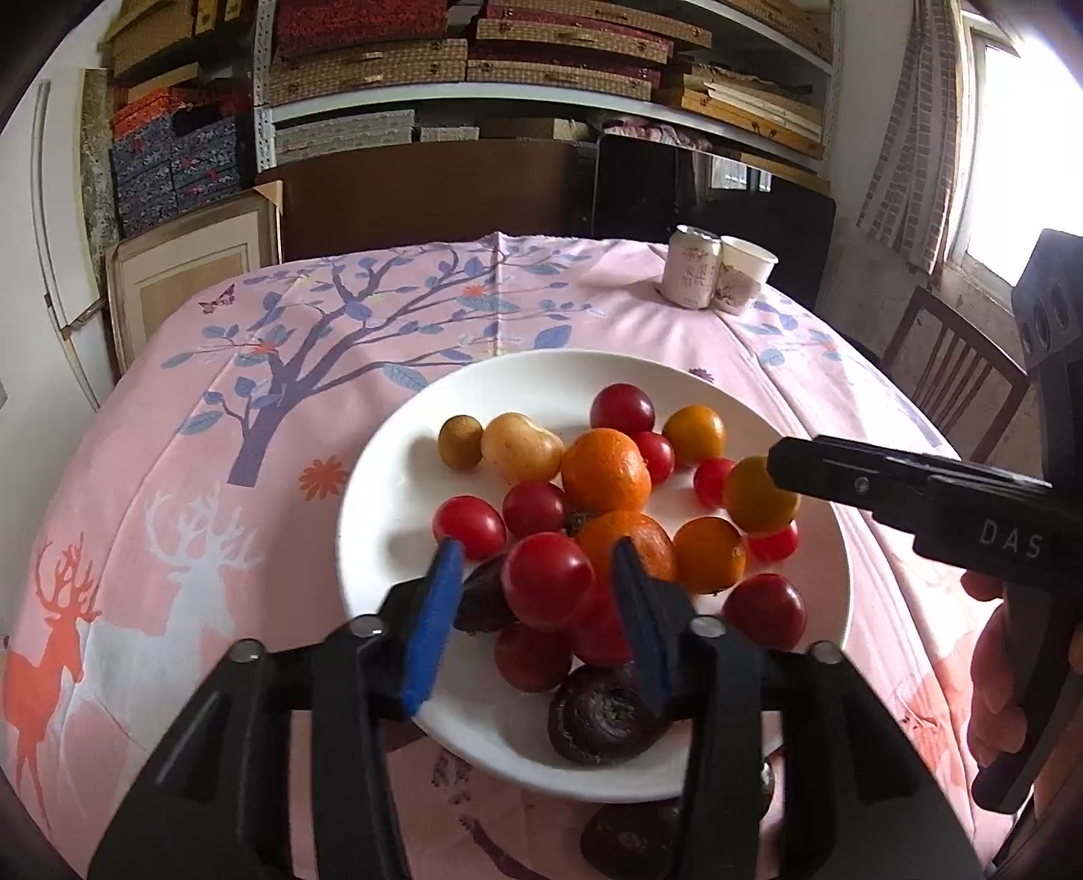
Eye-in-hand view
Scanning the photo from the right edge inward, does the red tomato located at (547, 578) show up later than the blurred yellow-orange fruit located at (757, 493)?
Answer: yes
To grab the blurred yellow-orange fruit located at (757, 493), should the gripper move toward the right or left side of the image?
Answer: right
